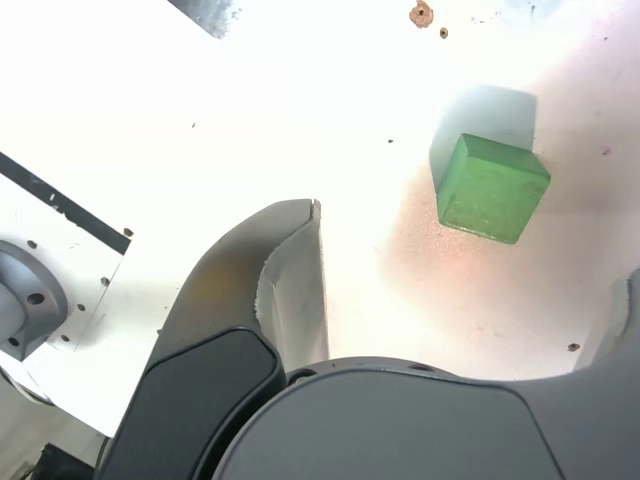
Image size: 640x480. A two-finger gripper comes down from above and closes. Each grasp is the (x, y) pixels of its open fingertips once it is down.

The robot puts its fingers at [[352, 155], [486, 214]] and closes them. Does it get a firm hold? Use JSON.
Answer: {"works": false, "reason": "finger_hits_object"}

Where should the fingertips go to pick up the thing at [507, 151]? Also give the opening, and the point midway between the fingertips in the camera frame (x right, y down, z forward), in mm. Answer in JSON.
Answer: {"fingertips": [[411, 158], [556, 207]], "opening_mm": 84, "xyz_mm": [92, -32, 214]}

